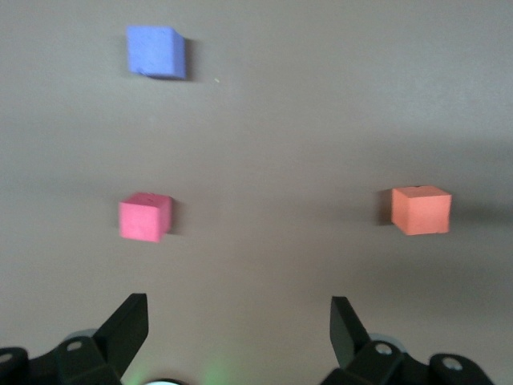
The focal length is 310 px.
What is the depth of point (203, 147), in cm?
50.5
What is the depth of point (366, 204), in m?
0.519
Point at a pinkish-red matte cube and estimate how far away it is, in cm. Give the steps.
Location: (145, 212)
Opposite edges: (120, 216), (171, 218)
Apparent span = sqrt((171 - 120)^2 + (218 - 216)^2) = 51 px
Real span: about 8.3 cm
Depth = focal length * real span / apparent span = 310 * 8.3 / 51 = 50.5 cm
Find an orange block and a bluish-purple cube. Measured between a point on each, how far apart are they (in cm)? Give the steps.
Orange block: at (421, 208), depth: about 45.7 cm
Bluish-purple cube: at (155, 47), depth: about 41.3 cm
Gap in the image plane: about 43.6 cm
Depth gap = 45.7 - 41.3 = 4.4 cm
Total distance = sqrt(gap in the image plane^2 + depth gap^2) = sqrt(43.6^2 + 4.4^2) = 43.8 cm
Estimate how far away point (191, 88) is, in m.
0.481
